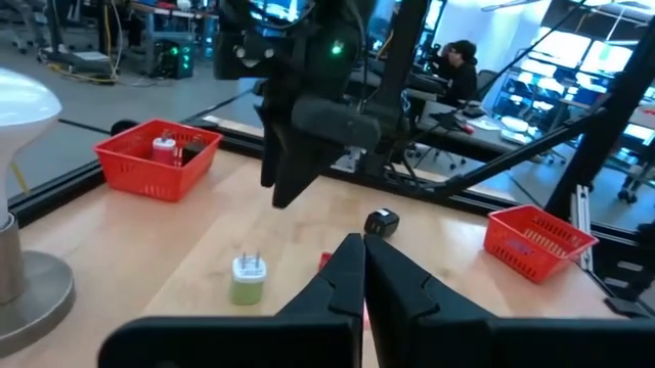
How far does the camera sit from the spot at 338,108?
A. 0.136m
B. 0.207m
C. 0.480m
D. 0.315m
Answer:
B
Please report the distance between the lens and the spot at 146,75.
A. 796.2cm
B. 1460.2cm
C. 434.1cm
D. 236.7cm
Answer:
C
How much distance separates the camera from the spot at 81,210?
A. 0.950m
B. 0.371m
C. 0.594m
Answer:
B
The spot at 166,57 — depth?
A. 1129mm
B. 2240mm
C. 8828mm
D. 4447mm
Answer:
D
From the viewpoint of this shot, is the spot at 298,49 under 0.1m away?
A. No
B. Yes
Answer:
A
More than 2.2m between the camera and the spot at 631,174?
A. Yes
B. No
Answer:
A
